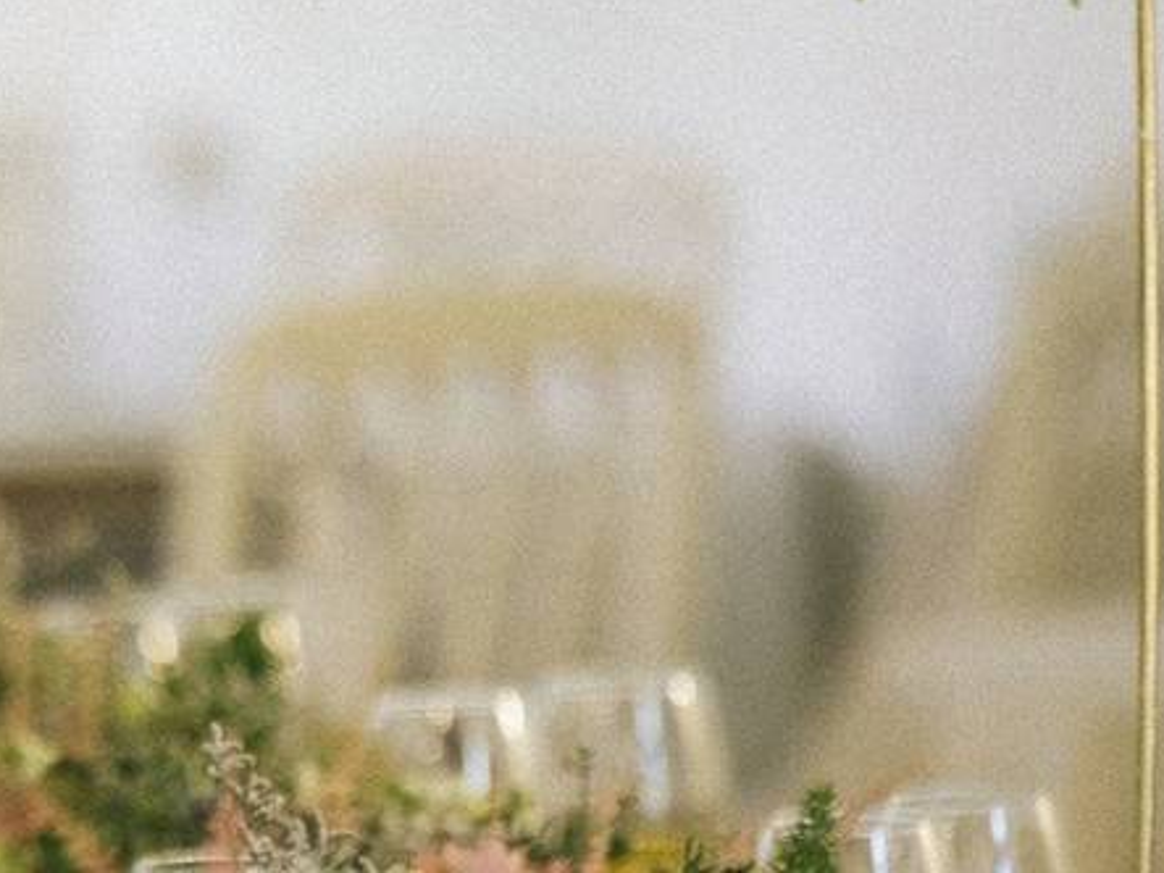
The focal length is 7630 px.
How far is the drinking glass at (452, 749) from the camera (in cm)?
362.5
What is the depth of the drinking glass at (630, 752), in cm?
364.5
